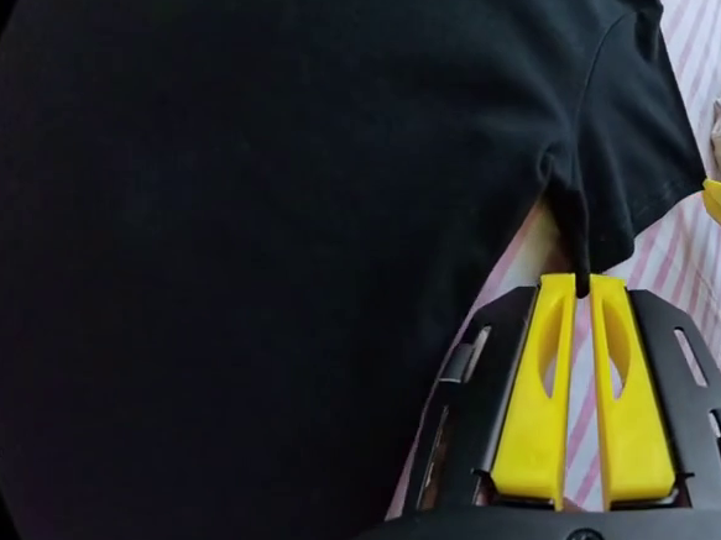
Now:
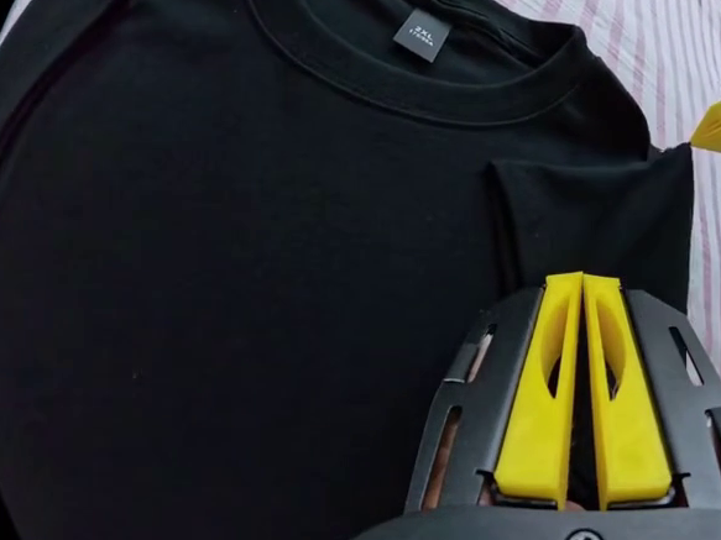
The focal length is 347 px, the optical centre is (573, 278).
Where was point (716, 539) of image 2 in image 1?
on the gripper
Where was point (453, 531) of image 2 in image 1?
on the gripper
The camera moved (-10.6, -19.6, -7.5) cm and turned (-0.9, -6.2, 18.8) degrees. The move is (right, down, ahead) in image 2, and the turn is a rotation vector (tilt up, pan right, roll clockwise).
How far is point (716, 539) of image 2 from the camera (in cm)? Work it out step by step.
Match in image 1: it moves with the camera, so can't triangulate
Estimated depth ~ 4.5 cm
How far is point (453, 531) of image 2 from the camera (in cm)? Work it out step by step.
Match in image 1: it moves with the camera, so can't triangulate
Estimated depth ~ 4.7 cm
